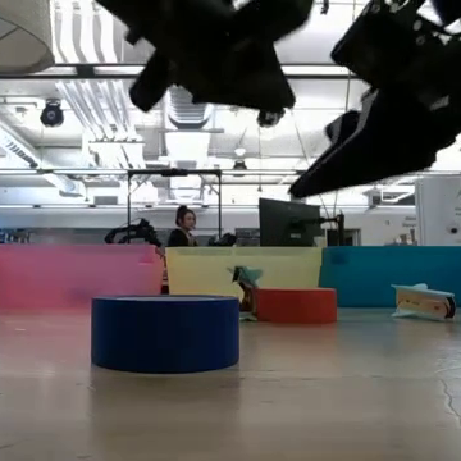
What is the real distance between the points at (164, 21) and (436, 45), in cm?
18.4
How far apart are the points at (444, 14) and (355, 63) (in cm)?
6.6
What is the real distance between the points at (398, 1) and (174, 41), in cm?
14.6
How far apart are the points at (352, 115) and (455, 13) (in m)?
0.097
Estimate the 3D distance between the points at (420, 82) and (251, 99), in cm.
12.8
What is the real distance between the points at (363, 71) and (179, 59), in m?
0.140
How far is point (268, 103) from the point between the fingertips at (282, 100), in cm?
1.3
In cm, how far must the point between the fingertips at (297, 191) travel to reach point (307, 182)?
2.0
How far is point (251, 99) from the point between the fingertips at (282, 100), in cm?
3.0
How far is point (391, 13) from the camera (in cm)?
26.1
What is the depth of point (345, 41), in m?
0.310
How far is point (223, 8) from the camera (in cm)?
29.7
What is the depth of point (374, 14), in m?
0.275
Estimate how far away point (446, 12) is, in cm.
29.7
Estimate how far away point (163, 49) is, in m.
0.310
